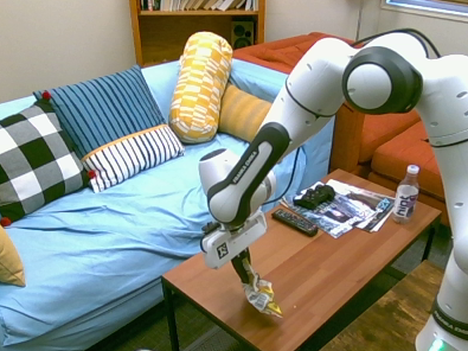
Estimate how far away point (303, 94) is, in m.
0.829
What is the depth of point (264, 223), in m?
1.203
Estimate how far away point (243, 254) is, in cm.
117.1
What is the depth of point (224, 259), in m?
1.113
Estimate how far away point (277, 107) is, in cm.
87.4
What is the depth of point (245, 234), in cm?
115.9
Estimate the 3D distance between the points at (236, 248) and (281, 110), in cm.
39.4
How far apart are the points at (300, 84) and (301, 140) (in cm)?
10.6
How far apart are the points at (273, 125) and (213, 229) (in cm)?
32.9
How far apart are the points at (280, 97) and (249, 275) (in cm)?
49.2
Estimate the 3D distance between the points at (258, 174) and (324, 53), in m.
0.248
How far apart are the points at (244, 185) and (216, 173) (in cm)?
14.1
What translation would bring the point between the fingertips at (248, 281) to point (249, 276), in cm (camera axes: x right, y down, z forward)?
0.3, -1.4, -1.2
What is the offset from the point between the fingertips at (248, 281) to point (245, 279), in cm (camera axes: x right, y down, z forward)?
-0.6, -0.8, -1.8
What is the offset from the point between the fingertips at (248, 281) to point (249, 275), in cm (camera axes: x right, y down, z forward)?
0.3, -1.7, -1.4
